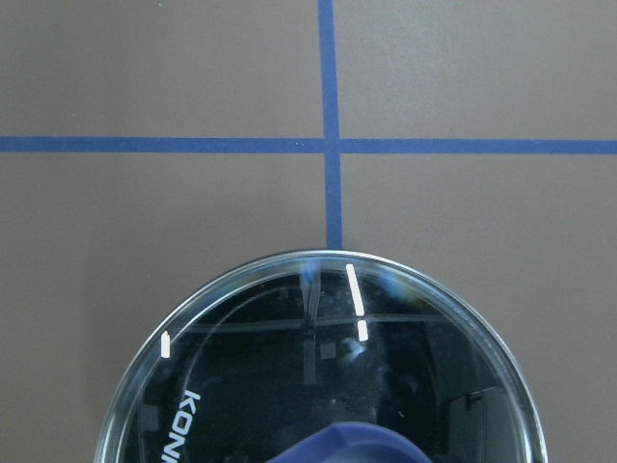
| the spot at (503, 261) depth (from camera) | 28.6 cm |
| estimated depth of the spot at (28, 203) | 27.3 cm |
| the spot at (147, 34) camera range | 29.2 cm |
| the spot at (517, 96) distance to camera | 30.1 cm |
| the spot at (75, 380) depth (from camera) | 26.1 cm |
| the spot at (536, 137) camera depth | 29.8 cm |
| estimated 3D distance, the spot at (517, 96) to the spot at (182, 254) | 24.3 cm |
